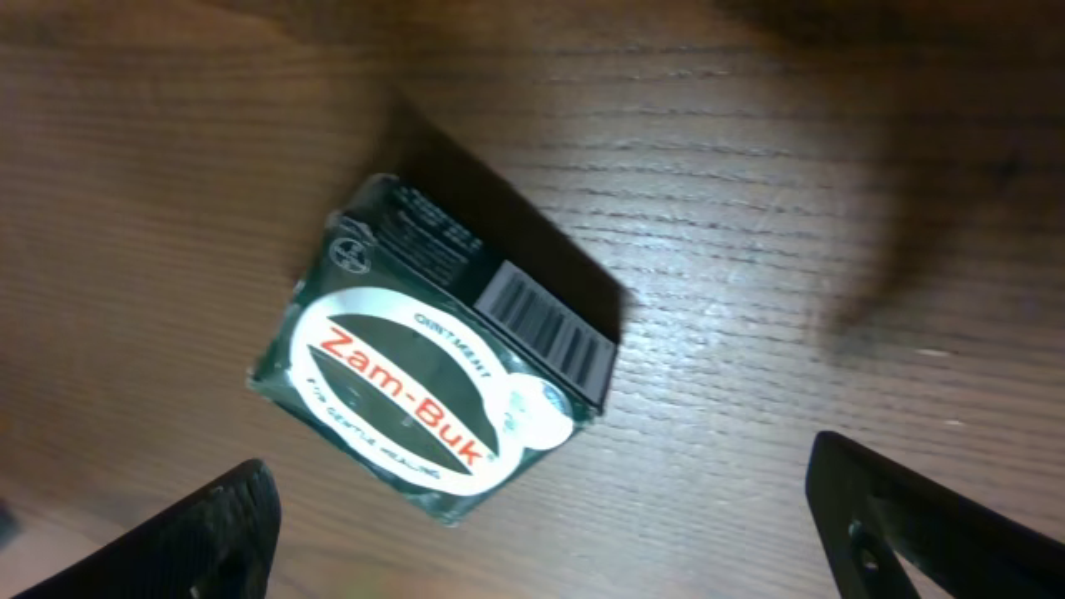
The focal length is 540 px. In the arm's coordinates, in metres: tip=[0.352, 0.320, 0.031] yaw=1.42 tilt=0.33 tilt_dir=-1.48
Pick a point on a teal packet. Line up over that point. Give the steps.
Teal packet: pixel (435, 363)
Spot straight below the gripper: (551, 437)
Error right in the image: about -0.025 m
Error up in the image: about 0.012 m
Image right, in the arm's axes = (cos(yaw), sin(yaw)) = (cos(1.42), sin(1.42)) = (0.150, 0.989)
Image up, in the arm's axes = (-sin(yaw), cos(yaw)) = (-0.989, 0.150)
Move = error right * image right + error up * image up = -0.025 * (0.150, 0.989) + 0.012 * (-0.989, 0.150) = (-0.016, -0.023) m
Goal = tip + move = (0.352, 0.320) + (-0.016, -0.023) = (0.336, 0.297) m
Length of the move = sqrt((-0.016)^2 + (-0.023)^2) = 0.028 m
Lined up before moving (within 0.02 m)? 0.028 >= 0.02, so no
